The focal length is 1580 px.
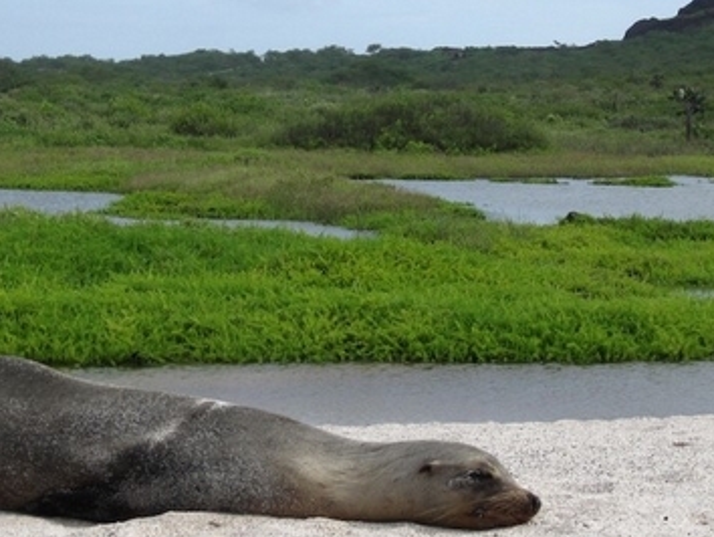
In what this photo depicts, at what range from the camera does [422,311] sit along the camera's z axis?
1324cm

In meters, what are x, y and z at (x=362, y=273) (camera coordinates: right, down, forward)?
(0.05, 0.05, 15.29)

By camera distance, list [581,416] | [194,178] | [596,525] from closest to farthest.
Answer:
[596,525] < [581,416] < [194,178]

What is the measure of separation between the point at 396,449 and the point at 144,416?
3.60 ft

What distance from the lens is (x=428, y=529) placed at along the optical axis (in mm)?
6466

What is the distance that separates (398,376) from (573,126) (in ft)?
137

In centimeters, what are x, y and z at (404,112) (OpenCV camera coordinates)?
(123, -407, 4096)

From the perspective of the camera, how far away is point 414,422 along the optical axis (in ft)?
33.4

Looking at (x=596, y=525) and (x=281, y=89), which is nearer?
(x=596, y=525)

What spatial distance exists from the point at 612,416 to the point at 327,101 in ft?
169

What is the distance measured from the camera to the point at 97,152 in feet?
119

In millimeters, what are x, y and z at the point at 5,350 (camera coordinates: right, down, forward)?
(-2671, 620, 11971)

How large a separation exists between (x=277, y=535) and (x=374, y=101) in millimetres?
36442

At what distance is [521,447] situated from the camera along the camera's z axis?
28.2ft

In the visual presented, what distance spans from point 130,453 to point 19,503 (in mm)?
528

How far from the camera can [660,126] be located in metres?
52.3

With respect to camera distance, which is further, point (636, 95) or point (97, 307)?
point (636, 95)

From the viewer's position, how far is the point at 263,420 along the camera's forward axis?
6.93 m

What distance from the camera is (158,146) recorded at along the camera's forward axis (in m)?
40.6

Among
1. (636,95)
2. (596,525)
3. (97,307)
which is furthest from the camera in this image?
(636,95)

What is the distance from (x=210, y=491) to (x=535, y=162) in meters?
30.1

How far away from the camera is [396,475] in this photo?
6.59 meters

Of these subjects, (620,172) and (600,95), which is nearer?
(620,172)
